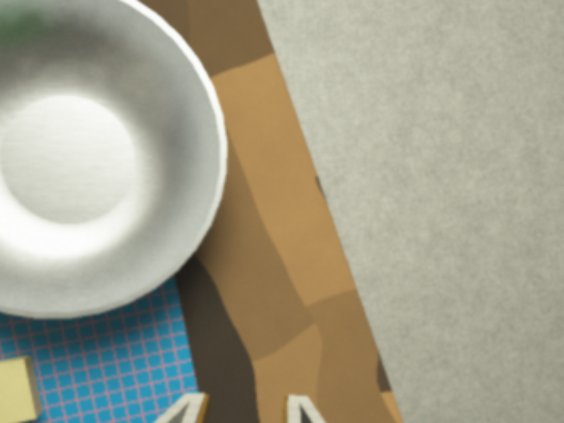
Prompt: Along the line the hand is pointing, how far ahead of the fingertips does the block lie?
1: 3.5cm 2: 16.0cm 3: 7.4cm
Response: 2

Prompt: Give me the in-plane correction for aiming the gripper at pixel 190,42.
1: right 5.4cm, down 8.2cm 2: left 5.4cm, up 8.2cm 3: right 5.4cm, up 8.2cm 4: left 5.4cm, down 8.2cm
Response: 2

Prompt: the move, not forward, that aims the claw at the bowl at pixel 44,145?
1: left 13.4cm, down 2.7cm 2: right 13.4cm, up 2.7cm 3: left 13.4cm, up 2.7cm 4: right 13.4cm, down 2.7cm
Response: 3

Prompt: Relative to the fingertips, is pixel 91,232 or pixel 208,71 nearer?
1: pixel 91,232 2: pixel 208,71
Response: 1

Prompt: right shift needed to reach the block?
1: No 2: Yes
Response: 1

Prompt: Along the gripper's pointing direction, would the bowl lie beyond a 9cm advance?
1: Yes 2: No
Response: 1

